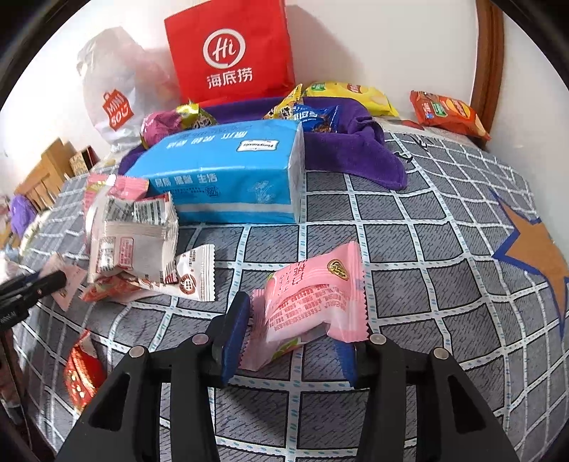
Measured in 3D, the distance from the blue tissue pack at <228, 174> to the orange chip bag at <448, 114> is 18.1 in.
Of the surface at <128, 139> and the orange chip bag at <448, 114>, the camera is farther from the surface at <128, 139>.
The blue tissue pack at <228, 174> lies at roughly 5.2 in from the camera.
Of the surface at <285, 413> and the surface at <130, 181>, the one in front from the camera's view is the surface at <285, 413>.
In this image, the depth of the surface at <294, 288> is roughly 3.8 in.
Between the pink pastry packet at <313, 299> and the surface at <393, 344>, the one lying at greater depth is the pink pastry packet at <313, 299>.
